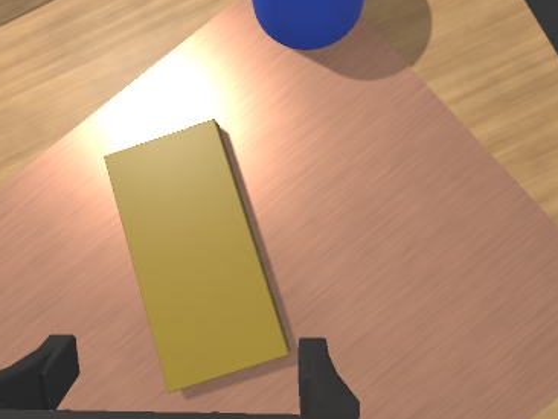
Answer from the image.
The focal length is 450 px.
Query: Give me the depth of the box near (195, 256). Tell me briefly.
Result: Depth: 12.2 inches.
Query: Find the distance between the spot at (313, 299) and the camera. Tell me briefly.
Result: Estimated at 12.7 inches.
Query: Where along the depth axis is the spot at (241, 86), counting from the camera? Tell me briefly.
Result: I'd estimate 13.3 inches.
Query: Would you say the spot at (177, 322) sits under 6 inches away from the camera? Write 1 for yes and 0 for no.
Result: 0
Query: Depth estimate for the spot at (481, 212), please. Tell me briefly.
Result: About 12.6 inches.
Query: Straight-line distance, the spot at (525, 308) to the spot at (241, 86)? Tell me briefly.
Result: About 10.0 inches apart.
